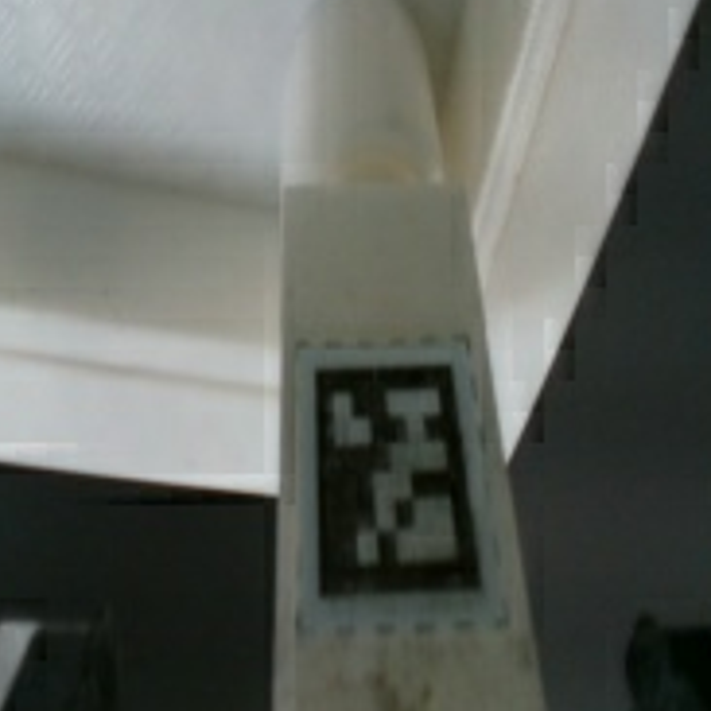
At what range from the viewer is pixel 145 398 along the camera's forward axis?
0.434ft

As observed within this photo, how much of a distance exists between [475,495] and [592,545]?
0.170 m

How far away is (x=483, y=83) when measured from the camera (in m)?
0.116

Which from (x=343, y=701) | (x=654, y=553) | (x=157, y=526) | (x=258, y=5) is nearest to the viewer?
(x=343, y=701)

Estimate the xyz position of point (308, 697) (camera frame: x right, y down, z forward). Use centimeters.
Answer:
(-0.5, 2.0, 6.3)

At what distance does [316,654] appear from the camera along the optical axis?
0.214 feet

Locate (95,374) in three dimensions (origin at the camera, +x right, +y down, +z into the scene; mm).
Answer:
(-55, 2, 128)

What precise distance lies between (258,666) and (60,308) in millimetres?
154

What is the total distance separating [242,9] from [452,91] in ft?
0.149

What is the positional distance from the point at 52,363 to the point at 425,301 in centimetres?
8.0

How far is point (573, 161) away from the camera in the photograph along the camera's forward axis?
11.4 cm

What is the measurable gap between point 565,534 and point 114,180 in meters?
0.169

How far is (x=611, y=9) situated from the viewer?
102mm

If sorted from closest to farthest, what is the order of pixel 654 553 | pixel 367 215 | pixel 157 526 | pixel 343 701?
pixel 343 701 → pixel 367 215 → pixel 157 526 → pixel 654 553

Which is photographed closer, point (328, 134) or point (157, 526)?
point (328, 134)

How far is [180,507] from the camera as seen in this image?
198 mm

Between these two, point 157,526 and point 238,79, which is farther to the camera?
point 157,526

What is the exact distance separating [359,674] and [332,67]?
7.3 cm

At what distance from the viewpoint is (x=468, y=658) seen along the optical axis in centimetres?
6.5

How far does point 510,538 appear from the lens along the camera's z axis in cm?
7.8

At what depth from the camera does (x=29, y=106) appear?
5.03 inches

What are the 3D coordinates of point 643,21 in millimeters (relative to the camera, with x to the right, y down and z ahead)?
(47, -31, 103)

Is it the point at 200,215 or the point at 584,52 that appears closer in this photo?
the point at 584,52
